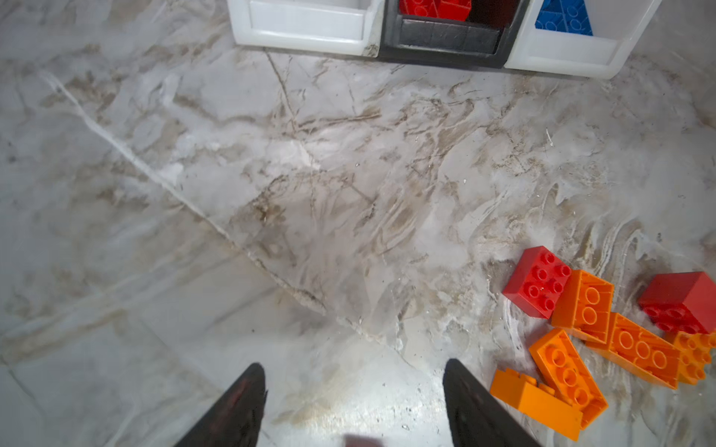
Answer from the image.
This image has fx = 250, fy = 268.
Is the separation between the black container located at (x=476, y=42) and the tool tip below 18 cm? (Y/N)
N.
Which do the jaws come closer to, the red lego located at (x=535, y=286) or the white container located at (x=339, y=27)?
red lego
